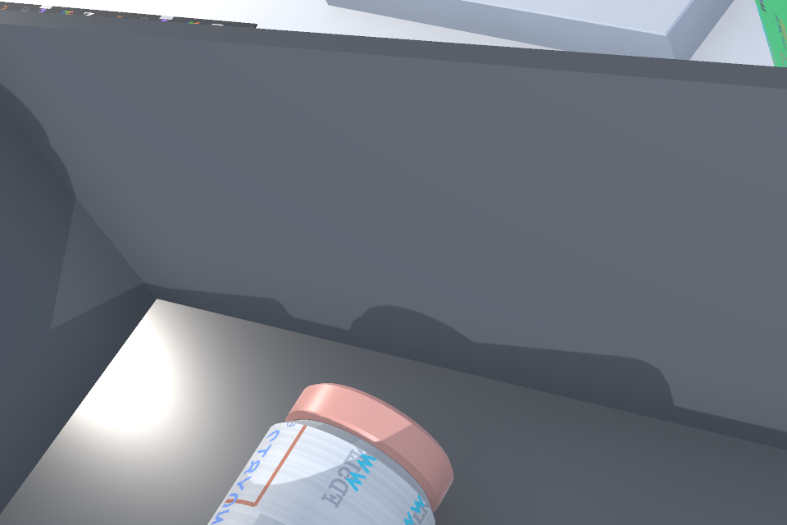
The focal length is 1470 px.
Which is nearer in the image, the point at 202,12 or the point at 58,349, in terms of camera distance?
the point at 58,349

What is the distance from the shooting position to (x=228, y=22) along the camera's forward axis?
75.7 centimetres

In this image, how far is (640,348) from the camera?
47.1cm

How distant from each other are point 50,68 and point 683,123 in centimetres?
25.4

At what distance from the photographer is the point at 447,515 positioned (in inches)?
20.16

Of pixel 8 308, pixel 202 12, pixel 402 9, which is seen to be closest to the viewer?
pixel 8 308

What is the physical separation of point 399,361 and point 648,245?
0.169m

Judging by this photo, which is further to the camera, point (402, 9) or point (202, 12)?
point (202, 12)

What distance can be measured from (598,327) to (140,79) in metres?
0.176

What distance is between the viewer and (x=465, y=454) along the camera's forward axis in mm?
527

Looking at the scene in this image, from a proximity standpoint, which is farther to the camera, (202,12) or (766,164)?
(202,12)

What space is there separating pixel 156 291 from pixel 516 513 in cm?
22.0

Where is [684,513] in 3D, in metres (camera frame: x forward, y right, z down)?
(0.475, 0.094, 0.081)

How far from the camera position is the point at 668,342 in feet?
1.507

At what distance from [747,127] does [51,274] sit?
33.7 cm

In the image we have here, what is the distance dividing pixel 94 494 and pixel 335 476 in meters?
0.164

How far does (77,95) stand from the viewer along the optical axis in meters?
0.534

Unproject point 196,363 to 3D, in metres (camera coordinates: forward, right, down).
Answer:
(0.616, -0.083, 0.043)

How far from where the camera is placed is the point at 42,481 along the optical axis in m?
0.606

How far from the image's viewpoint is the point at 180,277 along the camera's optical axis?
62.1 cm

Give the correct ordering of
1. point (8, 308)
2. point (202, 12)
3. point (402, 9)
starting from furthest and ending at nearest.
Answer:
1. point (202, 12)
2. point (402, 9)
3. point (8, 308)

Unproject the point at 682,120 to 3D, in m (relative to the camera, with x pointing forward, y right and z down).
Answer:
(0.370, 0.073, -0.036)

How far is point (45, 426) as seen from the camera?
0.615m
